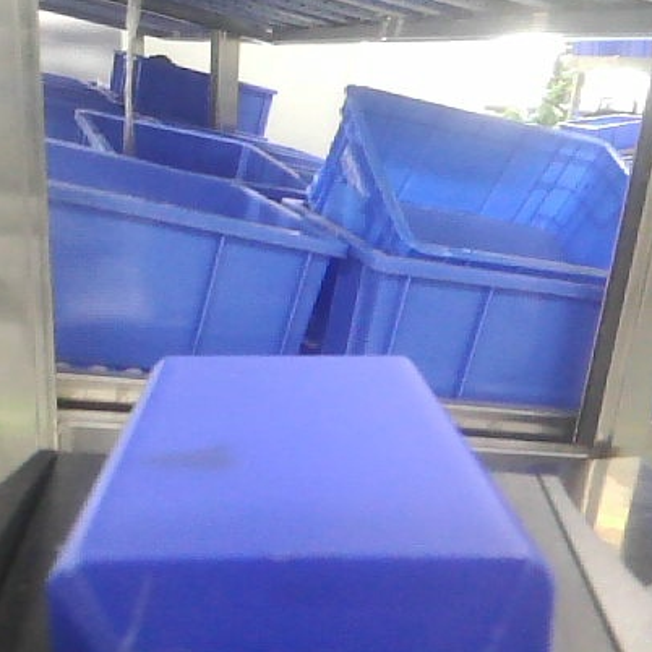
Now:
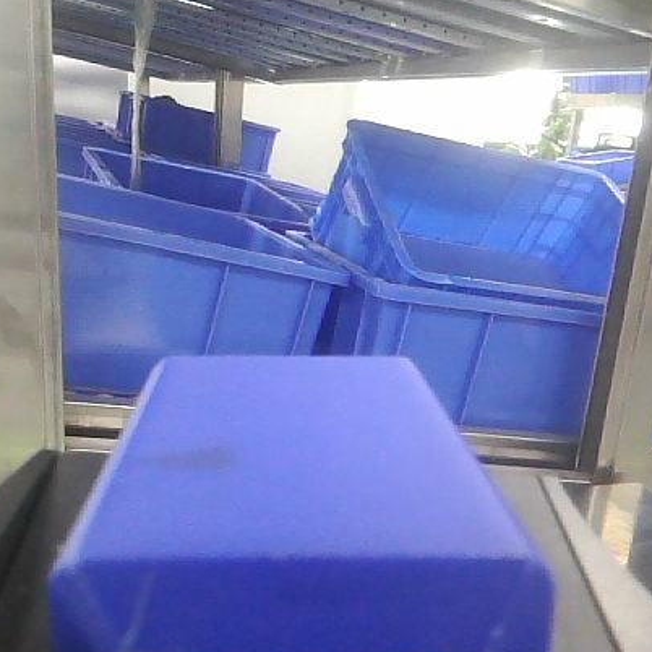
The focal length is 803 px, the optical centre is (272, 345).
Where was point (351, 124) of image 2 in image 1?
[349, 89]
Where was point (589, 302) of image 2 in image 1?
[590, 275]
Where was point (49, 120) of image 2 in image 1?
[36, 86]
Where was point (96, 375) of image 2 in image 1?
[88, 346]
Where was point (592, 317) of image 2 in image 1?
[593, 290]
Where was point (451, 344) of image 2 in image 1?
[450, 317]
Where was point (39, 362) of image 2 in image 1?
[30, 336]
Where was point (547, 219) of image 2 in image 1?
[549, 189]
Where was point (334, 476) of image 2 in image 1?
moved
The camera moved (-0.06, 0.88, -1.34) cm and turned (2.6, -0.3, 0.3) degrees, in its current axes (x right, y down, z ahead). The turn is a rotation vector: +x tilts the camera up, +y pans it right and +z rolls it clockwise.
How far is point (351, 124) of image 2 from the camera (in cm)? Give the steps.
In image 1: (349, 89)
Lens distortion: small
With the camera's turn undone = (349, 89) rotated by (-2.6, 0.3, -0.3) degrees = (351, 128)
Shift in y = 128 - 124 = 4 px, too small to triangulate
Depth ≈ 102.9 cm
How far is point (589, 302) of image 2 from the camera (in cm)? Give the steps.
In image 1: (590, 275)
Lens distortion: small
With the camera's turn undone = (590, 275) rotated by (-2.6, 0.3, -0.3) degrees = (594, 310)
Shift in y = 310 - 302 = 8 px, too small to triangulate
Depth ≈ 89.4 cm
